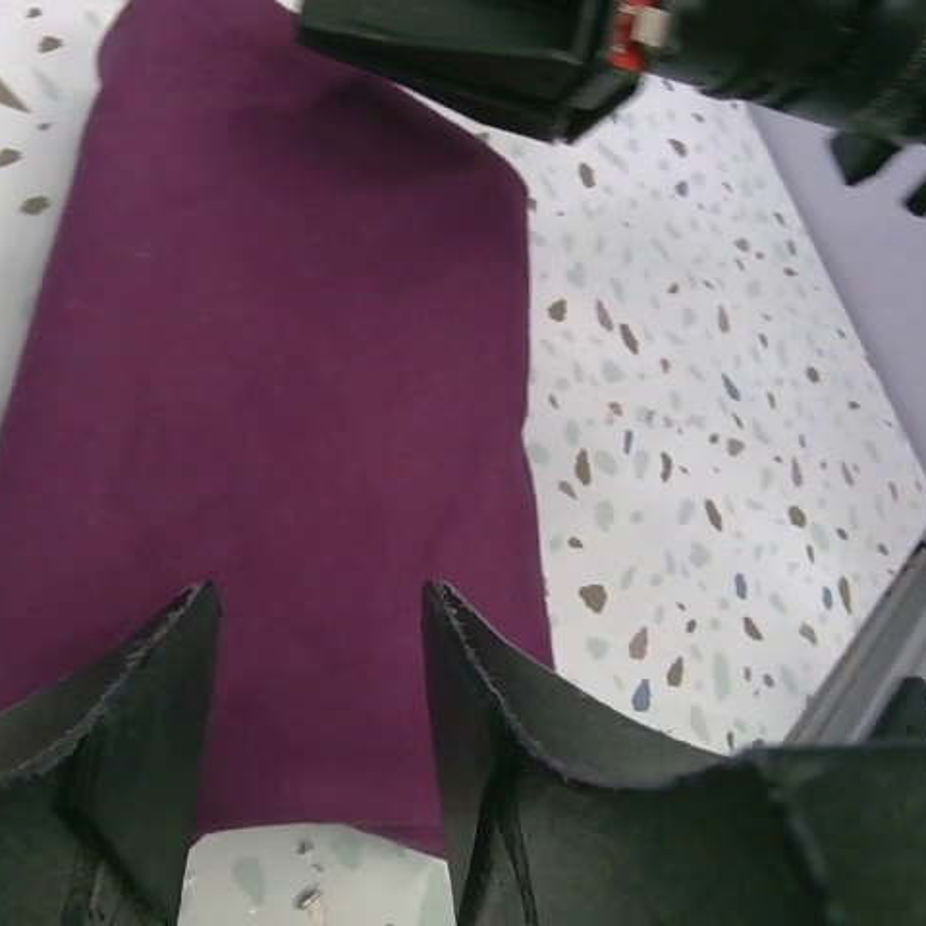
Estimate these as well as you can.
Operator: Is the fabric located at column 284, row 419 within 0.02 m of the gripper's line of approach?
Robot: No
